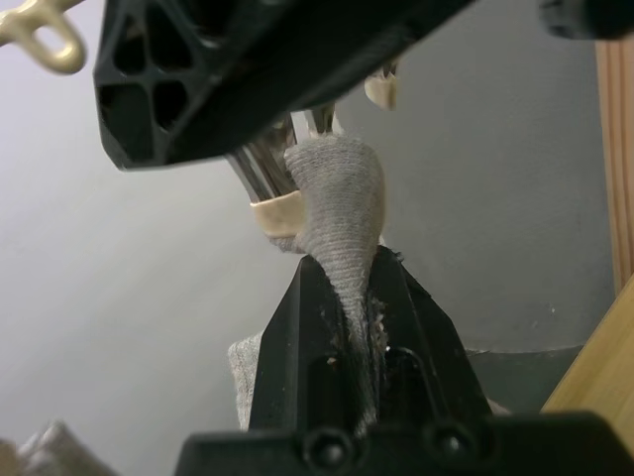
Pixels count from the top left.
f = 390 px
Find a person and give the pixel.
not in view
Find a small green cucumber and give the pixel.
not visible
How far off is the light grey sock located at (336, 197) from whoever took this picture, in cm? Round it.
about 9cm
